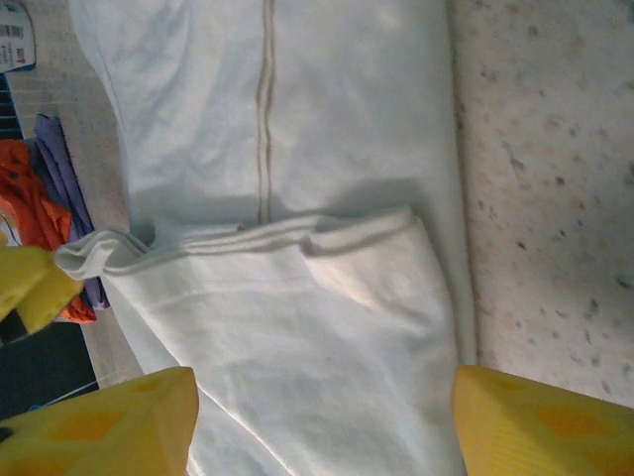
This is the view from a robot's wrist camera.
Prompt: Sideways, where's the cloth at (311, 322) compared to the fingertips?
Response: left: 0.4 cm

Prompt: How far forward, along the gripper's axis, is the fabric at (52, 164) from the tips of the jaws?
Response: 31.3 cm

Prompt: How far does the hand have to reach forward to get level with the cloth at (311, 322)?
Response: 5.5 cm

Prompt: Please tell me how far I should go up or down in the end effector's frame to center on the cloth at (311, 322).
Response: down: 2.4 cm

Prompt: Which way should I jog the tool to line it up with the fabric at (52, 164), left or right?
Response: left

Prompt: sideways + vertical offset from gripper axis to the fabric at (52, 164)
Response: left: 27.2 cm, then down: 2.9 cm

